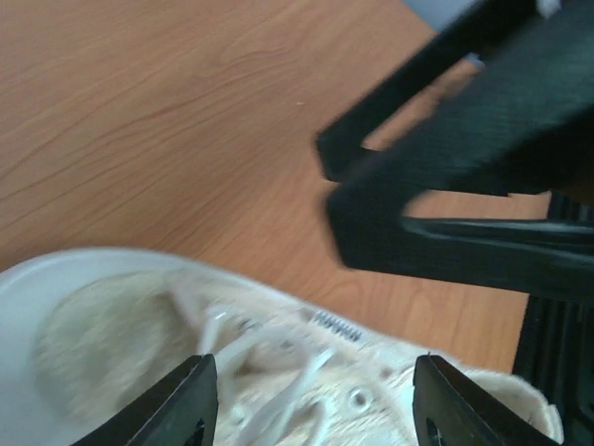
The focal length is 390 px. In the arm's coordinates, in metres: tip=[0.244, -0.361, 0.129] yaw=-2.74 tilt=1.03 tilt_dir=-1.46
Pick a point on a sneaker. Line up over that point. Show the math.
Sneaker: at (315, 386)
Going straight down, the gripper lands at: (246, 409)
Gap right in the image ≈ 0.023 m
Gap up in the image ≈ 0.009 m
Image right, in the arm's axes = (cos(yaw), sin(yaw)) = (cos(-2.74), sin(-2.74)) = (-0.920, -0.391)
Image up, in the arm's axes = (-sin(yaw), cos(yaw)) = (0.391, -0.920)
Move = gap right · image right + gap up · image up = 0.023 · (-0.920, -0.391) + 0.009 · (0.391, -0.920) = (-0.018, -0.017) m
Target = tip + move = (0.244, -0.361) + (-0.018, -0.017) = (0.226, -0.378) m
Length of the move = √((-0.018)² + (-0.017)²) = 0.025 m
Lined up before the move (within 0.02 m)? 0.025 ≥ 0.02, so no
